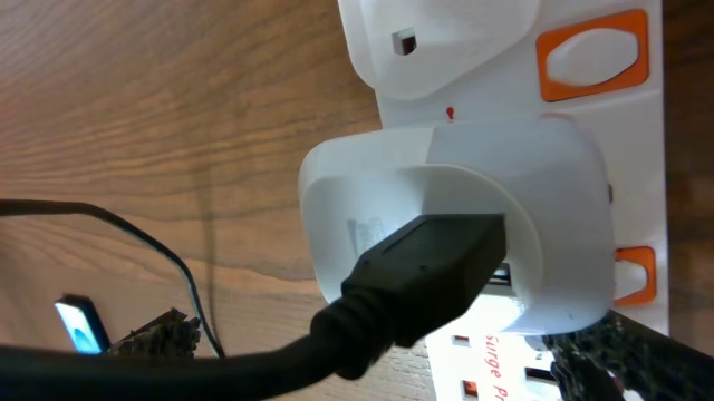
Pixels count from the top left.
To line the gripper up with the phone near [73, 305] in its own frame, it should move 28 cm to the left and 17 cm down.
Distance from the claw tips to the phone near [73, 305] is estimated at 38 cm.
